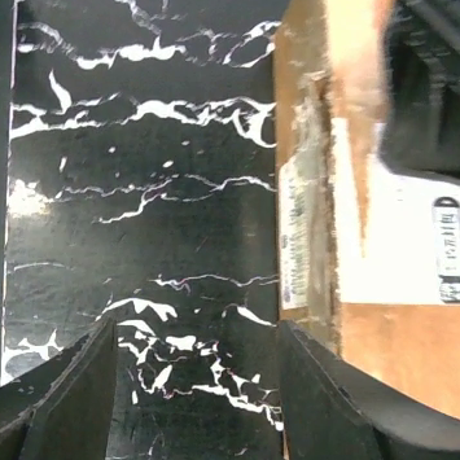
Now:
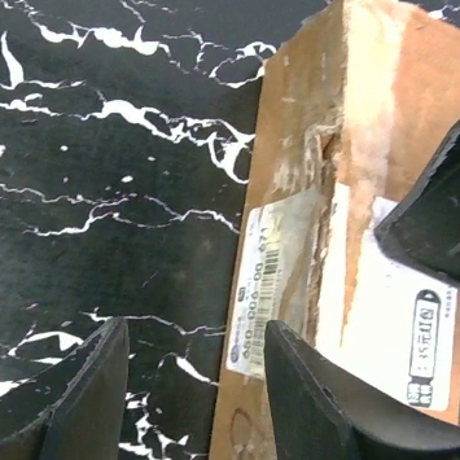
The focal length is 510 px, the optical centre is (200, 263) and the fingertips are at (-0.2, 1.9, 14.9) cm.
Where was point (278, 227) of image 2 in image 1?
[300, 173]
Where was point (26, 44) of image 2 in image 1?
[69, 76]
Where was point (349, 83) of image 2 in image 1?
[330, 31]
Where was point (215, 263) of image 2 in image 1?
[258, 220]
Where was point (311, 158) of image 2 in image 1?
[309, 103]
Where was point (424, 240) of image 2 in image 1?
[410, 148]
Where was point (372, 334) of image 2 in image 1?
[393, 244]
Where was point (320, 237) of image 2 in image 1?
[327, 167]
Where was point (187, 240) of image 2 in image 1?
[229, 205]
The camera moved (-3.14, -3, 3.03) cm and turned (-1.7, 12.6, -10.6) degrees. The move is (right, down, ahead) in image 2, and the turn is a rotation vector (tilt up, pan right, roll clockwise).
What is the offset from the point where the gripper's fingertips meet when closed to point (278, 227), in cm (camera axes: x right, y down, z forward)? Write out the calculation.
Same point in image 1: (300, 173)
Lens distortion: small
With the camera's turn undone = (300, 173) rotated by (1.7, -12.6, 10.6) degrees = (203, 169)
Shift in x = 203 − 278 = -75 px
Pixels from centre = 203 − 200 = 3 px
Depth = (focal length × move right − pixels from centre × move ahead) ÷ shift = (510 × (-3.14) − 3 × 3.03) ÷ (-75) = (-1601.4 − 9.09) ÷ (-75) = -1610.49 ÷ (-75) = 21.5 cm
Right of the camera = (x − centre x) × depth ÷ focal length = (278 − 200) × 21.5 ÷ 510 = 3.3 cm
Down from the camera = (y − centre y) × depth ÷ focal length = (227 − 263) × 21.5 ÷ 510 = -1.5 cm
Offset = (right, down, depth) − fingertips = (3.3, -1.5, 21.5) − (-0.2, 1.9, 14.9) = (3.5, -3.4, 6.6) cm
Is that point where the fingertips would close? no
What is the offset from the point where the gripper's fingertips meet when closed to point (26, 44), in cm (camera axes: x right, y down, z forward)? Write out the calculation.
Same point in image 1: (69, 76)
Lens distortion: small
With the camera's turn undone = (69, 76) rotated by (1.7, -12.6, 10.6) degrees = (-19, 9)
Shift in x = -19 − 26 = -45 px
Pixels from centre = -19 − 200 = -219 px
Depth = (focal length × move right − pixels from centre × move ahead) ÷ shift = (510 × (-3.14) − (-219) × 3.03) ÷ (-45) = (-1601.4 − (-663.57)) ÷ (-45) = -937.83 ÷ (-45) = 20.8 cm
Right of the camera = (x − centre x) × depth ÷ focal length = (26 − 200) × 20.8 ÷ 510 = -7.1 cm
Down from the camera = (y − centre y) × depth ÷ focal length = (44 − 263) × 20.8 ÷ 510 = -8.9 cm
Offset = (right, down, depth) − fingertips = (-7.1, -8.9, 20.8) − (-0.2, 1.9, 14.9) = (-6.9, -10.8, 5.9) cm
Is that point where the fingertips would close? no
